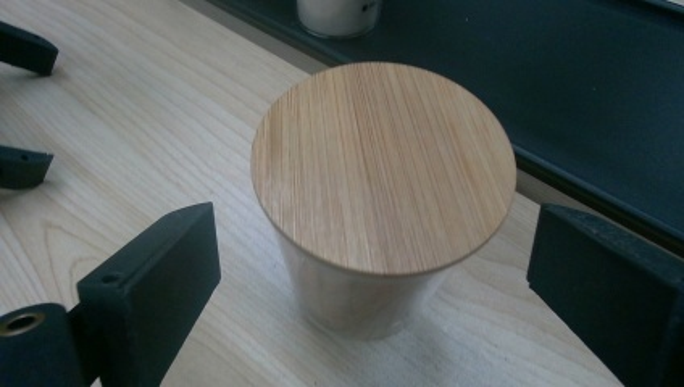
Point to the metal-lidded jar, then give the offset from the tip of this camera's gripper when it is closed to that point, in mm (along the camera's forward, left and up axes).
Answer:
(337, 16), offset (103, 11, 115)

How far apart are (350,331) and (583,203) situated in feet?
0.441

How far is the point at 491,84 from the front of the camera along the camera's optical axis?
0.699 ft

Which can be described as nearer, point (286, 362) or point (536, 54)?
point (286, 362)

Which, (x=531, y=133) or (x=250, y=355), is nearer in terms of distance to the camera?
(x=250, y=355)

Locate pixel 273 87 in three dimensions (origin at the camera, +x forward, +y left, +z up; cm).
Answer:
(19.1, 3.7, 5.8)

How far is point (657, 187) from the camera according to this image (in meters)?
0.172

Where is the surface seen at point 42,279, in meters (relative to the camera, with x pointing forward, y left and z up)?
(0.130, 0.111, -0.032)

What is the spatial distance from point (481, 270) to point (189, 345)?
0.105 m

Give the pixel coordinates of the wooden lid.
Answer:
[384, 165]

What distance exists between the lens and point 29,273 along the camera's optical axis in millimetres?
131

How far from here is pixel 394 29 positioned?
0.240m

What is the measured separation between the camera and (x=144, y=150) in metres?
0.165

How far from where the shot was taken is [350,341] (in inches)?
4.57

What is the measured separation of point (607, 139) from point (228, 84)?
0.211 metres

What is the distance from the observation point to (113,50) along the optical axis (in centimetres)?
20.6

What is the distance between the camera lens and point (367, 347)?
115mm

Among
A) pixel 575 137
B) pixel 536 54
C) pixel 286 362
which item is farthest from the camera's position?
pixel 536 54

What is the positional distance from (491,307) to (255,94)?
150 millimetres
